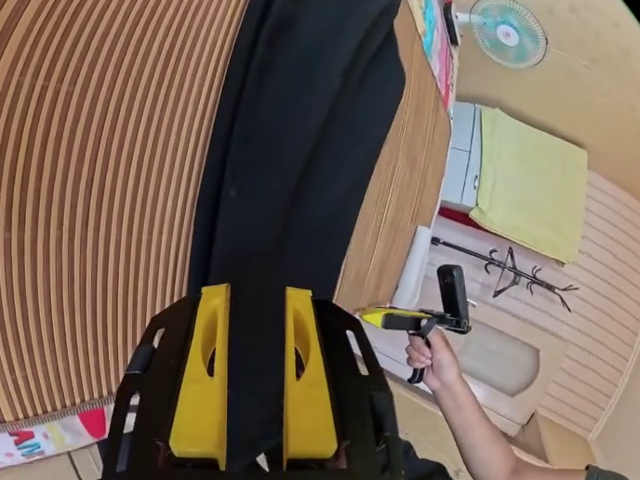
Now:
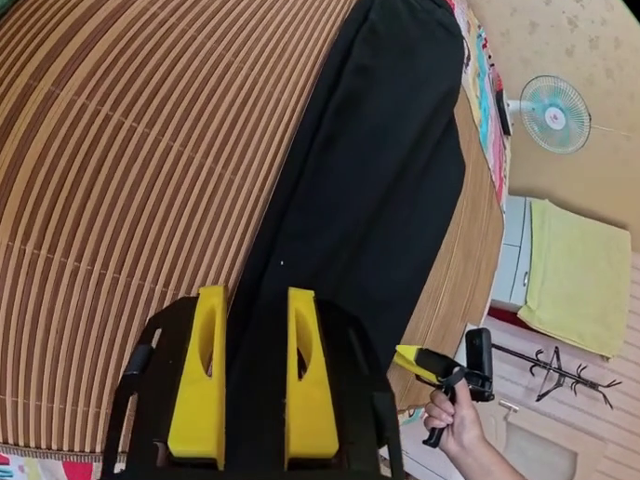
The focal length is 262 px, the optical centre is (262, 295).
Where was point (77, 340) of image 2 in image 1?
[64, 299]
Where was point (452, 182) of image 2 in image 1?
[391, 91]
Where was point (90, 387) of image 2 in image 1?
[85, 337]
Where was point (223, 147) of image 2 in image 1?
[160, 88]
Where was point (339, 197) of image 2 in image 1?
[277, 117]
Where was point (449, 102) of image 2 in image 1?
[389, 15]
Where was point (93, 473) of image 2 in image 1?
[106, 418]
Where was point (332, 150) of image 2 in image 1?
[267, 72]
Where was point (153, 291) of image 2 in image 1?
[120, 236]
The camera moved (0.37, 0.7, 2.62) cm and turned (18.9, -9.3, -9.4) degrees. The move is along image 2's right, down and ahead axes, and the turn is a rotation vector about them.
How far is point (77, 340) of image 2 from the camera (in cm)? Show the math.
Match in image 1: (64, 299)
Lens distortion: too large to triangulate
Depth ≈ 15.4 cm
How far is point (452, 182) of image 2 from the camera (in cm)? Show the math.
Match in image 1: (391, 91)
Lens distortion: too large to triangulate
Depth ≈ 34.5 cm
